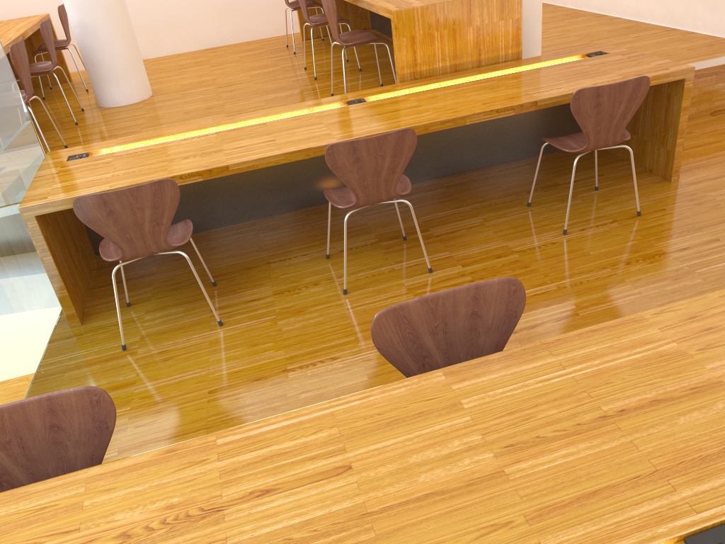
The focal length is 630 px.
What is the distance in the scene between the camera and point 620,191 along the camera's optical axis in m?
3.37

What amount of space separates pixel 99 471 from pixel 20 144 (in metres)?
2.20

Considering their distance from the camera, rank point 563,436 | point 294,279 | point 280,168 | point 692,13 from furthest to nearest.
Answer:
point 692,13 > point 280,168 > point 294,279 > point 563,436

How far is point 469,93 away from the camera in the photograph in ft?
10.4

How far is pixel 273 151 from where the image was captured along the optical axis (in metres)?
2.77

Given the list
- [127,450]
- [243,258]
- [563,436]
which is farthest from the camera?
[243,258]

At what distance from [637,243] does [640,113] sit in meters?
1.01

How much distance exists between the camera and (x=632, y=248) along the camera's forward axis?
9.38 ft

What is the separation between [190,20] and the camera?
642cm

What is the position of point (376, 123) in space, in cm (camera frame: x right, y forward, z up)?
(6, 294, 69)

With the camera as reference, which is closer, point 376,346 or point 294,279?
point 376,346

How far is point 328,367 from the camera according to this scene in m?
2.39

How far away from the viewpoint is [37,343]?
2649mm

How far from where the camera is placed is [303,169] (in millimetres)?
3568

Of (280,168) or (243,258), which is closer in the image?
(243,258)

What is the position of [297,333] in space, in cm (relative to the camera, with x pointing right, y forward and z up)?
(-27, 261, -25)

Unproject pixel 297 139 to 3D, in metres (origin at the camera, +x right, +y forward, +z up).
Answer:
(-0.30, 2.88, 0.61)

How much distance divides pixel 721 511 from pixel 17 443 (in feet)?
4.43

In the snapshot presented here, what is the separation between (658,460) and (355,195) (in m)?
1.77

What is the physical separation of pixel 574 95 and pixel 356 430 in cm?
205

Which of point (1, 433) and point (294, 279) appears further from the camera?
point (294, 279)

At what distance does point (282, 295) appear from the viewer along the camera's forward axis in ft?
9.45

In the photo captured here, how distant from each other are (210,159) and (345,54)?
3103 mm
